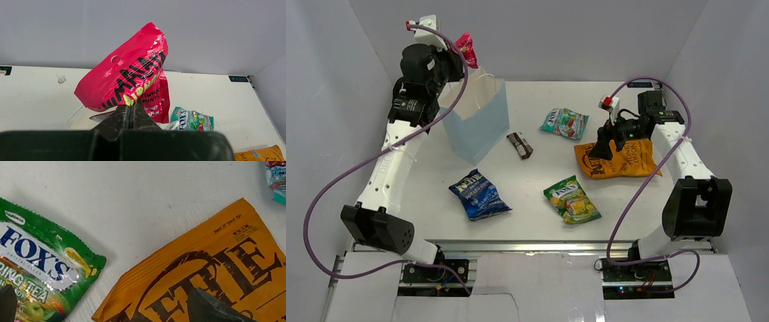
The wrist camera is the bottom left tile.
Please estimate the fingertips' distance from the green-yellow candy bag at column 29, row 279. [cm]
16.8

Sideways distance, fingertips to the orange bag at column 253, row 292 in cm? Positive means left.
-11.5

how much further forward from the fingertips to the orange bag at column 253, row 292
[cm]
5.7

